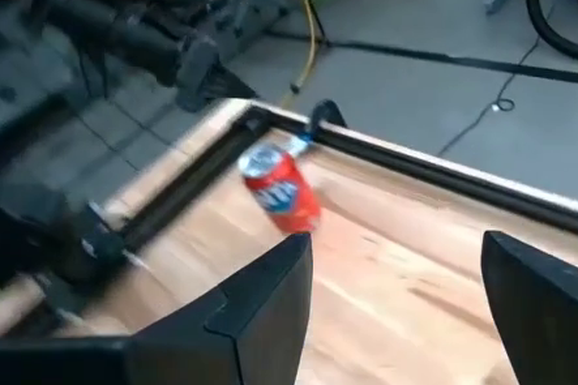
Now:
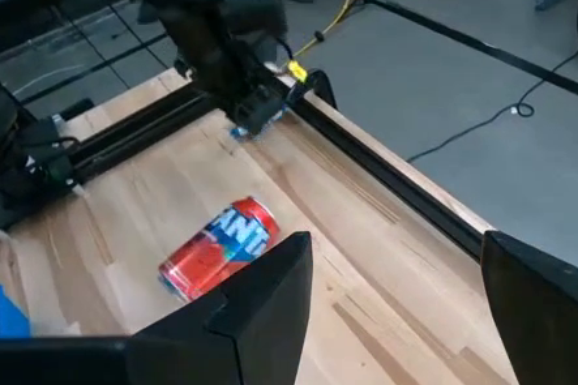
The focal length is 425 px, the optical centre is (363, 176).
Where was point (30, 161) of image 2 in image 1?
[86, 244]
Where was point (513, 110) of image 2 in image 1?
[494, 107]
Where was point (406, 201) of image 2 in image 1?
[444, 187]
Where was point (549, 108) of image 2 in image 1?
[528, 97]
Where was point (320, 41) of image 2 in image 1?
[296, 92]
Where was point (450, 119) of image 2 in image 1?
[439, 130]
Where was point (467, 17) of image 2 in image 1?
[426, 36]
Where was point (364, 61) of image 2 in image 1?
[343, 100]
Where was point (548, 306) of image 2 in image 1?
on the gripper
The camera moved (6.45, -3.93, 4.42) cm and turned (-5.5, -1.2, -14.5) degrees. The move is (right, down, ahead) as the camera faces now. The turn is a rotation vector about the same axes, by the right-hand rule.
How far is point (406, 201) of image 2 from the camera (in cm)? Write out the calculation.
Same point in image 1: (444, 187)
Lens distortion: small
With the camera's turn undone = (444, 187) rotated by (5.5, 1.2, 14.5) degrees = (453, 168)
Parallax in x = 453 − 406 = 47 px
Pixels from centre = 453 − 363 = 90 px
Depth = (focal length × move right − pixels from centre × move ahead) / parallax = (425 × 6.45 − 90 × 4.42) / 47 = (2741.25 − 397.8) / 47 = 2343.45 / 47 = 49.9 cm
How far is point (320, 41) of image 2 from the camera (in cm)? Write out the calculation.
Same point in image 1: (296, 92)
Lens distortion: small
With the camera's turn undone = (296, 92) rotated by (5.5, 1.2, 14.5) degrees = (332, 36)
Parallax in x = 332 − 320 = 12 px
Pixels from centre = 332 − 363 = -31 px
Depth = (focal length × move right − pixels from centre × move ahead) / parallax = (425 × 6.45 − (-31) × 4.42) / 12 = (2741.25 − (-137.02)) / 12 = 2878.27 / 12 = 239.9 cm
